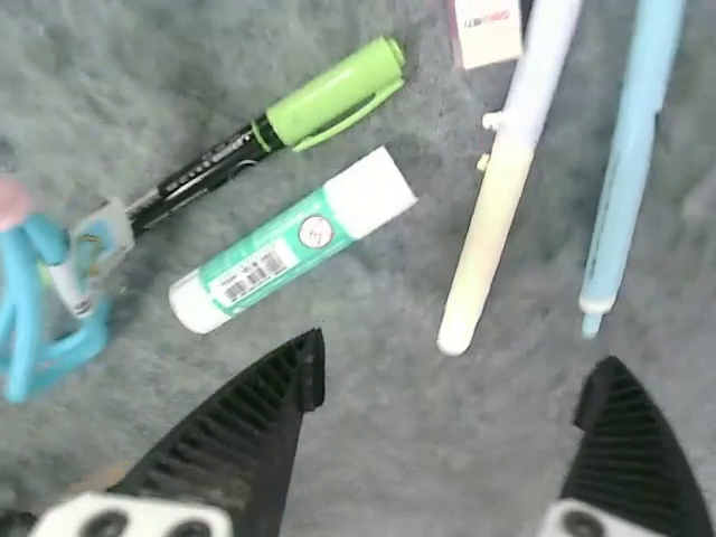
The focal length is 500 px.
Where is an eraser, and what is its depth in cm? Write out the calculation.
Position in the image: (487, 21)
Edges: (457, 35), (522, 31)
Span in pixels = √((522 − 457)² + (35 − 31)²) = 65 px
Real span ≈ 1.7 cm
Depth = focal length × real span / span in pixels = 500 × 1.7 / 65 = 13.1 cm
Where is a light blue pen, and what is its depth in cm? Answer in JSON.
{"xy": [627, 157], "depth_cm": 15.6}
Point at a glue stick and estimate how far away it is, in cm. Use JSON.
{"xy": [293, 244], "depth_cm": 15.1}
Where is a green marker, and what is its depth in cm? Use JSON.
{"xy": [279, 118], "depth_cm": 14.6}
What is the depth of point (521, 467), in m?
0.204
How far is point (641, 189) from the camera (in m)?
0.159
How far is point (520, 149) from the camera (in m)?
0.153
